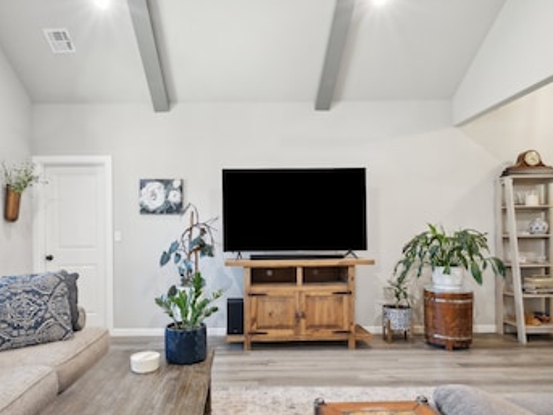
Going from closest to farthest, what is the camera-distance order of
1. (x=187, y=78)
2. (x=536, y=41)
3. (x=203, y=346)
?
(x=203, y=346), (x=536, y=41), (x=187, y=78)

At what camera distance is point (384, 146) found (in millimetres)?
4671

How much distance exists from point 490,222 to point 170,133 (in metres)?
3.72

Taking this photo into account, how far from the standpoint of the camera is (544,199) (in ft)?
15.4

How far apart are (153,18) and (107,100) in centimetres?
116

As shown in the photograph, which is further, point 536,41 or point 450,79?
point 450,79

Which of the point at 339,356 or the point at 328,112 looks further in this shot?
the point at 328,112

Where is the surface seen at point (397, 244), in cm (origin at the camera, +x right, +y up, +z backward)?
(132, -44, -458)

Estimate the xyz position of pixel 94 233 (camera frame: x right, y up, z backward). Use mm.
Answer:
(-2067, -303, -4320)

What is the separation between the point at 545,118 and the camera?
4.85m

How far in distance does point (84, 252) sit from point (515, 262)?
461 cm

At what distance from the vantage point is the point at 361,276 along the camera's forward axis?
4524 mm

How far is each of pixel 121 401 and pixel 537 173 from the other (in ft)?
15.2

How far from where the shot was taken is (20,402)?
1.62 metres

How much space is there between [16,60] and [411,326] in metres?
4.92

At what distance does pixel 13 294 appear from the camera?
7.61 feet

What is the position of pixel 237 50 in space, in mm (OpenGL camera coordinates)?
(-407, 1512, -4011)

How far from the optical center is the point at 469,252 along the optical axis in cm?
403

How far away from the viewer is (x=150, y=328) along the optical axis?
14.1 ft

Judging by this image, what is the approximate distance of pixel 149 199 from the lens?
434 cm

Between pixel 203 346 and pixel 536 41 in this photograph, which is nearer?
pixel 203 346

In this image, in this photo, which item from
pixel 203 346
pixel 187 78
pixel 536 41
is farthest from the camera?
pixel 187 78

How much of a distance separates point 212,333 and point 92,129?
8.61ft
